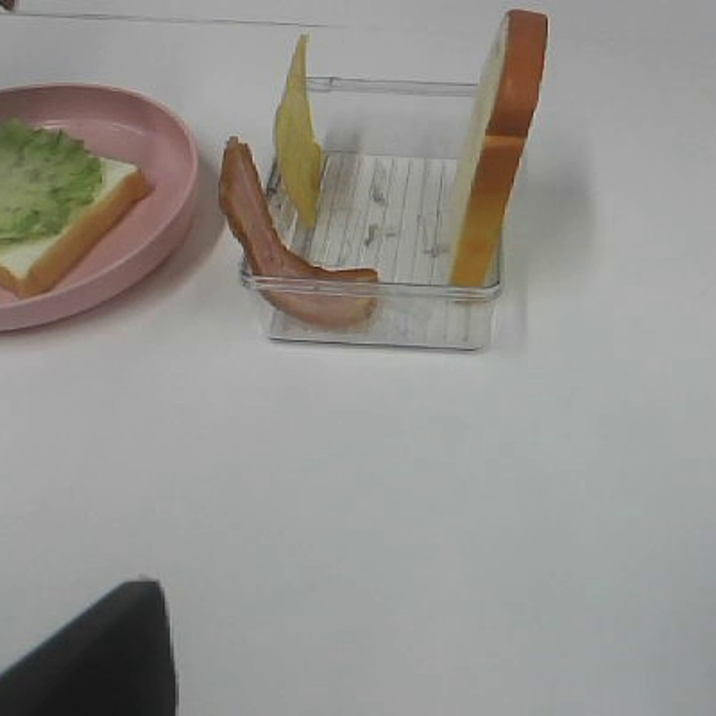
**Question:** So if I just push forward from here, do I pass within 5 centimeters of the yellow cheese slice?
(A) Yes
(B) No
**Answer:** (B)

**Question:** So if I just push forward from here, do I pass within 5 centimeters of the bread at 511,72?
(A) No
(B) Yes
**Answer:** (A)

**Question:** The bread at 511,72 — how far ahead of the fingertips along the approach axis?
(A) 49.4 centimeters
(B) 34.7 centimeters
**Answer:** (B)

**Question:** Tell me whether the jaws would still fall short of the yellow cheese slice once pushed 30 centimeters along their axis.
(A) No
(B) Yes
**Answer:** (B)

